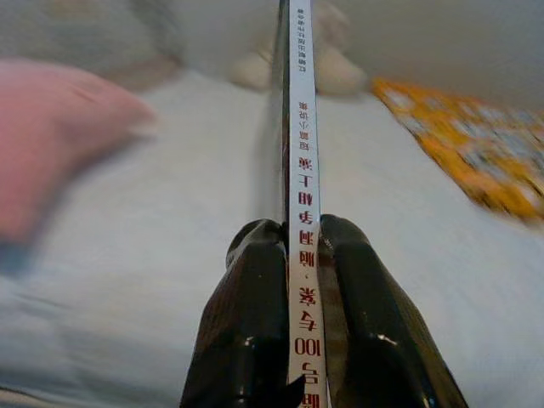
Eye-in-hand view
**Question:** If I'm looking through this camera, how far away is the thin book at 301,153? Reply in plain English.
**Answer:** About 10 centimetres.

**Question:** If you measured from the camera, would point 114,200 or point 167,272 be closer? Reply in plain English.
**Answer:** Point 167,272 sits closer.

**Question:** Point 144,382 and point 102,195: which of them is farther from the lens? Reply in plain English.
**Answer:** Point 102,195 is farther.

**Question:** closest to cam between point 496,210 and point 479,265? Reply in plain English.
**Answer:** Going with point 479,265.

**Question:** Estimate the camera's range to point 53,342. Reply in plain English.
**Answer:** 32 centimetres from the camera.

